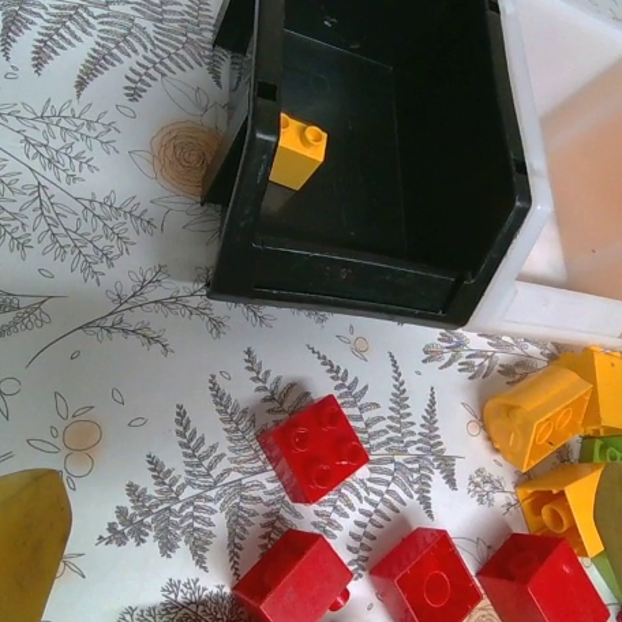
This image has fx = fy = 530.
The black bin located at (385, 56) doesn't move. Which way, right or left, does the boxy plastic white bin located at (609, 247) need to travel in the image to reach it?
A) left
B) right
A
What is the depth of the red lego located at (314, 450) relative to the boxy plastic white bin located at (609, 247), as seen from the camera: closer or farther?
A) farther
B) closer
B
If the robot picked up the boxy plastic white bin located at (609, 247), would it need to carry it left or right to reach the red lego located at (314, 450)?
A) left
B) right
A
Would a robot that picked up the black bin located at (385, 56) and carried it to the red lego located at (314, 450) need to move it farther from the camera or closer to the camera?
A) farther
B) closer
B
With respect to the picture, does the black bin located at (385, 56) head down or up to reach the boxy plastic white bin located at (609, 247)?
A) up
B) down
B
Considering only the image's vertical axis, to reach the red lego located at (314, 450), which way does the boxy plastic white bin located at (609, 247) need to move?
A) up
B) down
B
